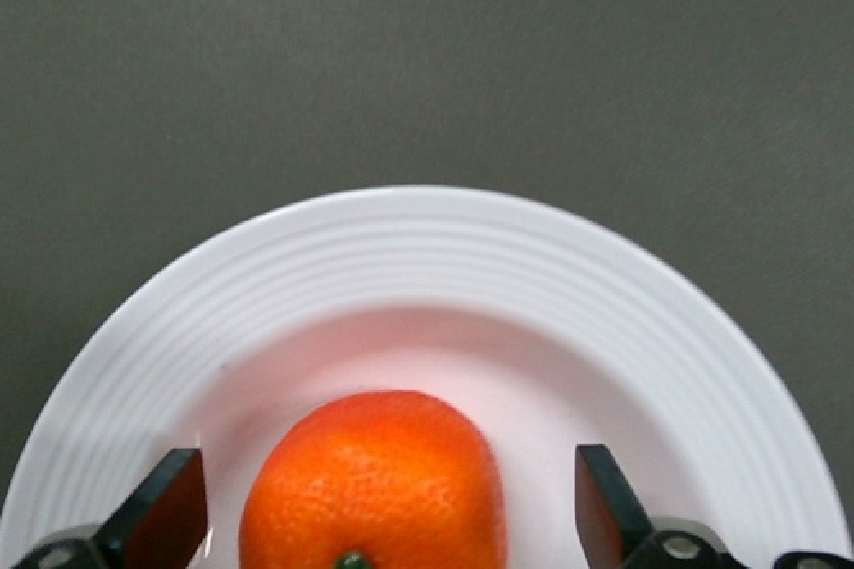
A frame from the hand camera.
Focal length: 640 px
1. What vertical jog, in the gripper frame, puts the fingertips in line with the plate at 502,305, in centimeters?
up by 4.7 cm
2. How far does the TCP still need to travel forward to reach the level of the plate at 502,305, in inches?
about 0.3 in
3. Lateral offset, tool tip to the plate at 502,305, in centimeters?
right by 2.9 cm
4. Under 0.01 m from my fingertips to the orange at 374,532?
no
